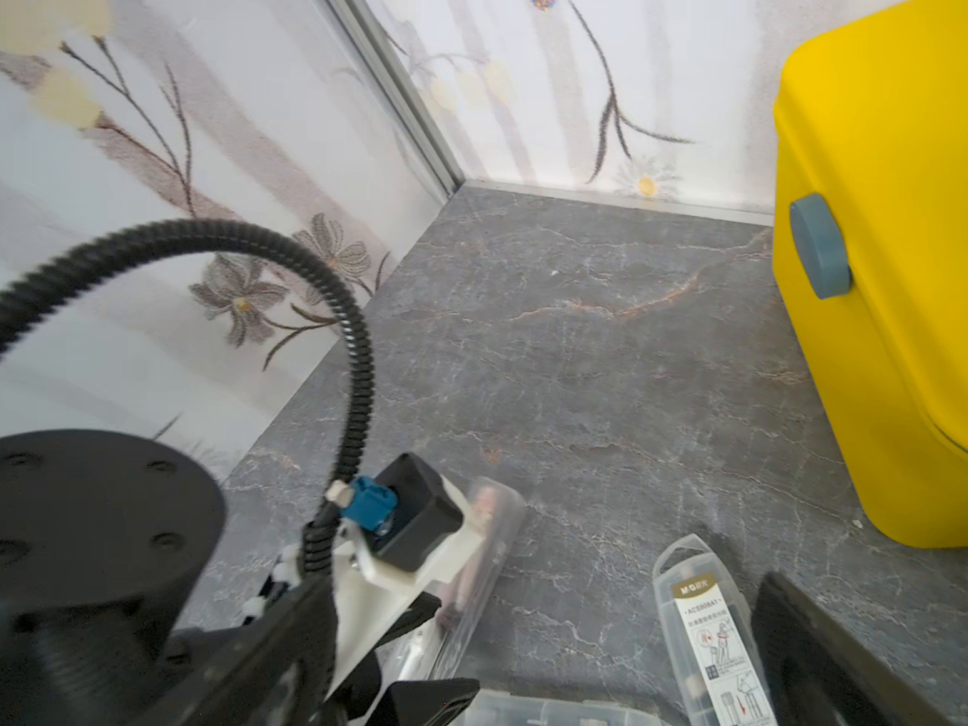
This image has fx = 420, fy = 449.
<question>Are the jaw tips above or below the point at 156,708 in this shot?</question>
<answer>above</answer>
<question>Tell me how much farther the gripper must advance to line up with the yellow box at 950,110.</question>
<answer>~133 mm</answer>
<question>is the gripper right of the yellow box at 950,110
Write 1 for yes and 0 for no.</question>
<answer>0</answer>
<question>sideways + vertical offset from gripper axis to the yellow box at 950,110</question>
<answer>165 mm to the right / 97 mm up</answer>
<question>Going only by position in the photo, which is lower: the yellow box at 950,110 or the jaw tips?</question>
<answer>the jaw tips</answer>
